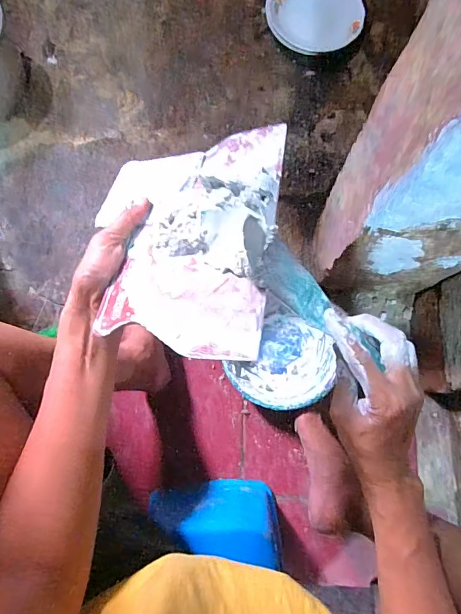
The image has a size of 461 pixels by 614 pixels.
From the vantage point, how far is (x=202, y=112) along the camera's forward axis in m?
0.89

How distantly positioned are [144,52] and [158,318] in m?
0.85

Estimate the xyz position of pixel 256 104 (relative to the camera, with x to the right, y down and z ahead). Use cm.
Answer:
(5.8, -44.7, 91.0)

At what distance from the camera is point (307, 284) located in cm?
32.4

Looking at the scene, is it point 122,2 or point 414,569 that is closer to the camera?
point 414,569

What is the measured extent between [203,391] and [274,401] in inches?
5.13

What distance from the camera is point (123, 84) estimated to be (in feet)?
2.93

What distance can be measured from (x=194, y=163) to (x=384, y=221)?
21.6 cm

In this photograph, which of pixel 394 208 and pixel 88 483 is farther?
pixel 394 208

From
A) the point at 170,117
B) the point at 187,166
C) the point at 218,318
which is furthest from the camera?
the point at 170,117

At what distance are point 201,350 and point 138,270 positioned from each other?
10.2cm

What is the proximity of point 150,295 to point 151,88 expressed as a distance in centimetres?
75.0

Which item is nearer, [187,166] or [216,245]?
[216,245]

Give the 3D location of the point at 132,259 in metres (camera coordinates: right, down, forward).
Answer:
(-0.084, -0.041, 0.353)

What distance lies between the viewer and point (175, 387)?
725mm

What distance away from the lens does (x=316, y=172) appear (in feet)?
2.81

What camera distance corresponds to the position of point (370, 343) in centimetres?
34.8

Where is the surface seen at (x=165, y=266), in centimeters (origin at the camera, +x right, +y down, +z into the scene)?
(-5.2, -3.3, 33.1)

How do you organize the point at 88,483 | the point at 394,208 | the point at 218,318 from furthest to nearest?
the point at 394,208 → the point at 88,483 → the point at 218,318

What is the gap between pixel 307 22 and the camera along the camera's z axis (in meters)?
0.92

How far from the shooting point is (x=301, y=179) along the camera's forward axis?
2.824 ft

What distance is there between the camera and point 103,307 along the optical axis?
1.126ft

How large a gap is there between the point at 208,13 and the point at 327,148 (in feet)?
1.43
